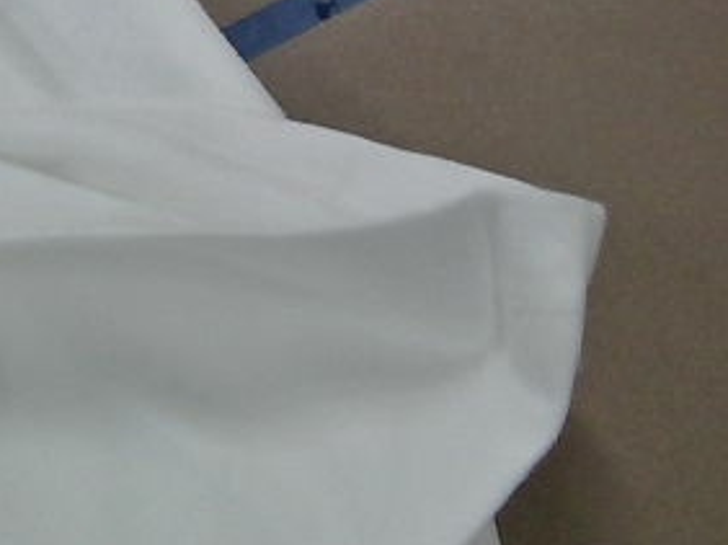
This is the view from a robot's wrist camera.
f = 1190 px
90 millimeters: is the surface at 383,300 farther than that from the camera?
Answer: yep
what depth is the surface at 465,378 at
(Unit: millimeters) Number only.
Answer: 203
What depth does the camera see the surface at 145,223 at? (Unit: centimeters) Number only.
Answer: 21.2
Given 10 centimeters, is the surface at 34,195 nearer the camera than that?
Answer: nope
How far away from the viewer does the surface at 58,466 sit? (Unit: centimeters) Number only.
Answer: 21.0
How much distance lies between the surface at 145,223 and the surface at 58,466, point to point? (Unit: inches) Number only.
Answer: 1.8
